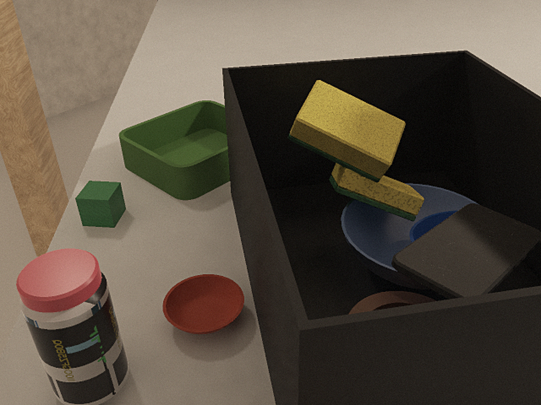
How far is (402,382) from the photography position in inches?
11.98

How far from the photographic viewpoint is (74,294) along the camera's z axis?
0.36m

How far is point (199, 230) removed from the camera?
61.9cm

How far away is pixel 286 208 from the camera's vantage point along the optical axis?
64.8 centimetres

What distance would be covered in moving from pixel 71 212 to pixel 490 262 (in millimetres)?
493

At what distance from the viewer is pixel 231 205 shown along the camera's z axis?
0.66 m

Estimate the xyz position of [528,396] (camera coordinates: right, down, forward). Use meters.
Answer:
(0.169, 0.128, 0.338)

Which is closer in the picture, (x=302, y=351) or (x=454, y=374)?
(x=302, y=351)

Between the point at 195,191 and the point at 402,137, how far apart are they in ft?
0.92

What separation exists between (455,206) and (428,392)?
0.31m

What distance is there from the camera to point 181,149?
78.3cm

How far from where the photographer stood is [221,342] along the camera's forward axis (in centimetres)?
47.6

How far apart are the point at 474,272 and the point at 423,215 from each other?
8.30 inches

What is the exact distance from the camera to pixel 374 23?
53.63 inches

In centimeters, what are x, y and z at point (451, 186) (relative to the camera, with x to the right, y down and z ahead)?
(24.1, -2.2, 68.6)

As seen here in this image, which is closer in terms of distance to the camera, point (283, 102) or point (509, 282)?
point (509, 282)

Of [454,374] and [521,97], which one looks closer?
[454,374]
